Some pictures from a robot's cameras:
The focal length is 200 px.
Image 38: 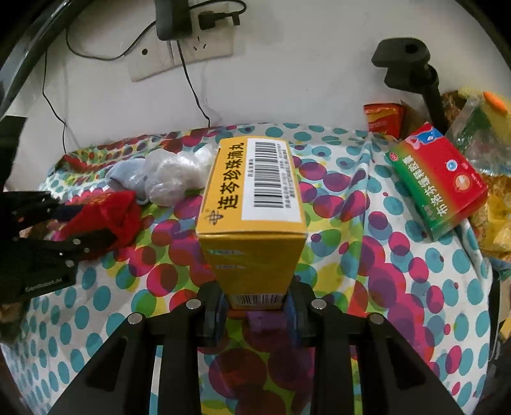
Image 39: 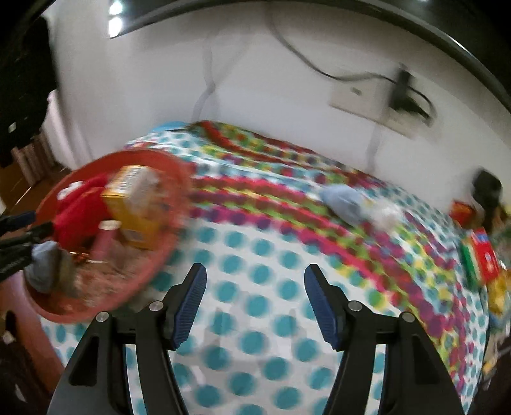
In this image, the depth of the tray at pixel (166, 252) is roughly 171 mm.
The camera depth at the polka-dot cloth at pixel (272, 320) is 172 mm.
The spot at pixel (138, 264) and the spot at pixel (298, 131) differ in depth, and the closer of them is the spot at pixel (138, 264).
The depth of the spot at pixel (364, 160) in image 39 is 343 mm.
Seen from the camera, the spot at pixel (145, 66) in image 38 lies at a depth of 197 mm.
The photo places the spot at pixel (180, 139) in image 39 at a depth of 361 mm.
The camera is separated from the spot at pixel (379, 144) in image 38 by 225 mm.
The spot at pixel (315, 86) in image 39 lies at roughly 287 mm from the camera.
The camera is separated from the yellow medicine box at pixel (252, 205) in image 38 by 53 mm.
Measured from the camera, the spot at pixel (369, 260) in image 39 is 221 mm away.
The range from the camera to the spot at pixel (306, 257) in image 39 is 223 mm.
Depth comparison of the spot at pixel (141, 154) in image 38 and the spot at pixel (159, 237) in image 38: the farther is the spot at pixel (141, 154) in image 38.
